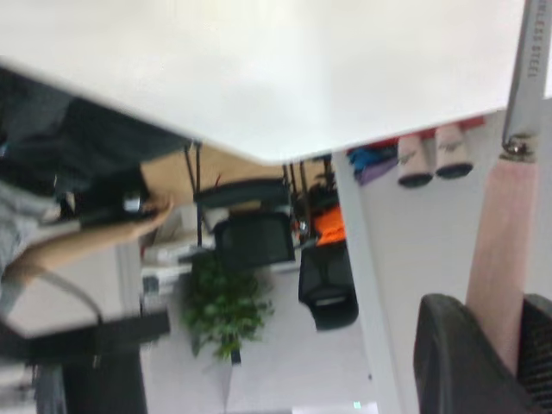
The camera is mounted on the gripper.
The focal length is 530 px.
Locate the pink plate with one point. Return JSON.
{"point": null}
Find the plant and give the pixel. Return JSON.
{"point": [225, 305]}
